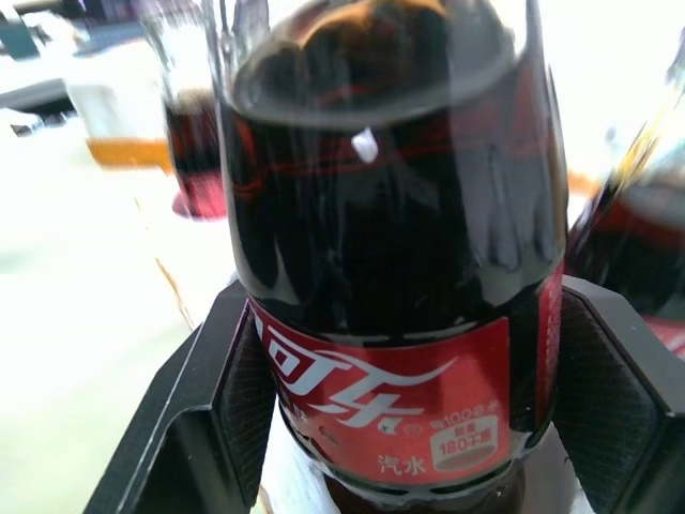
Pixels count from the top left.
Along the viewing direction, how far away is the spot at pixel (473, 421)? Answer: About 6.0 centimeters.
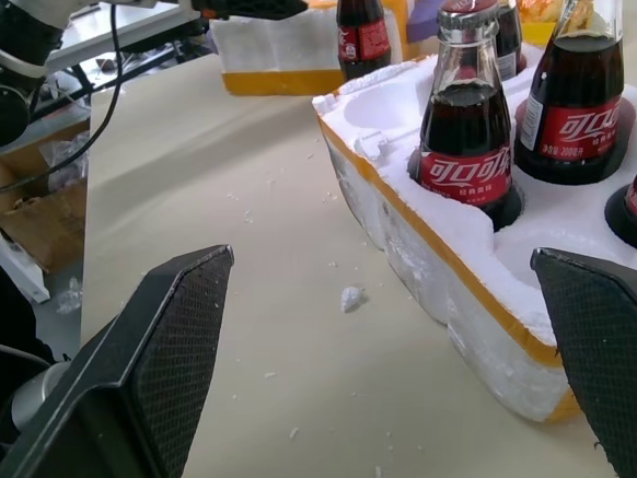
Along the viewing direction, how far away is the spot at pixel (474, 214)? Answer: About 21.2 centimeters.
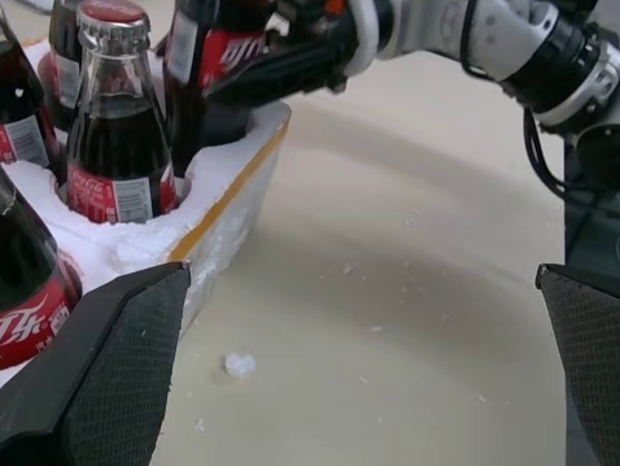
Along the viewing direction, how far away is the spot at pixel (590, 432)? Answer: About 8.3 centimeters.
